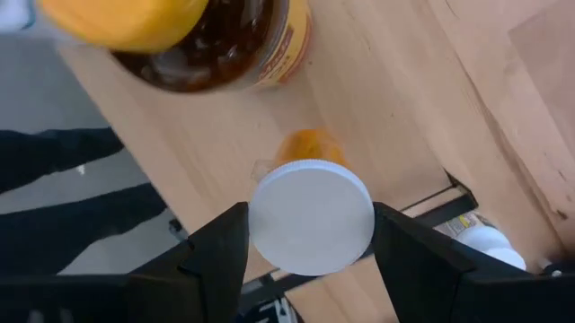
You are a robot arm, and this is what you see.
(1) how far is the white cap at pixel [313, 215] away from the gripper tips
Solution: 0.009 metres
